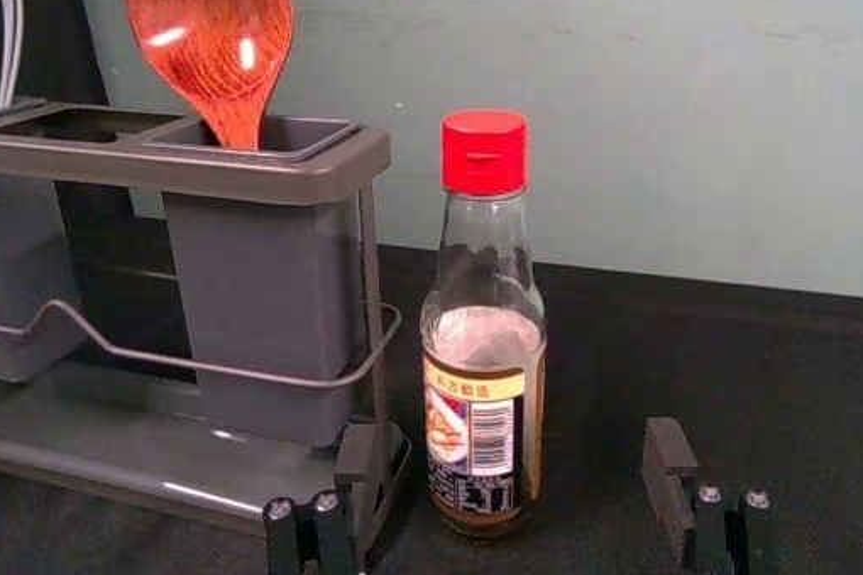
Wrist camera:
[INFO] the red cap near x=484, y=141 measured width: 1.1in
